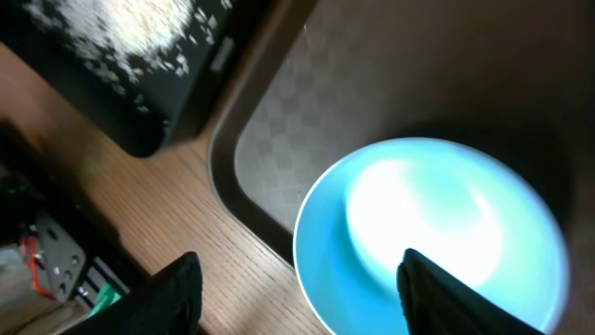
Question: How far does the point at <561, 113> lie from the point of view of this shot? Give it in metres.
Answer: Looks like 0.156 m.

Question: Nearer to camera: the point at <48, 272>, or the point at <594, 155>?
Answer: The point at <594, 155> is closer to the camera.

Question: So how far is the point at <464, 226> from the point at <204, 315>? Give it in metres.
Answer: About 0.217 m.

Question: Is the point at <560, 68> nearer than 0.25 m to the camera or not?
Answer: Yes

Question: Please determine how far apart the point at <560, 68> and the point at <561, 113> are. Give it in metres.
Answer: I get 0.023 m.

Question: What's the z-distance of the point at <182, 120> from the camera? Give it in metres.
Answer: Maybe 0.198 m.

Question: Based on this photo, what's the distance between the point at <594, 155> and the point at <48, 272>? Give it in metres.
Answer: Around 0.413 m.

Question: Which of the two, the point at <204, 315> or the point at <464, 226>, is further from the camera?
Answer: The point at <204, 315>, it's more distant.

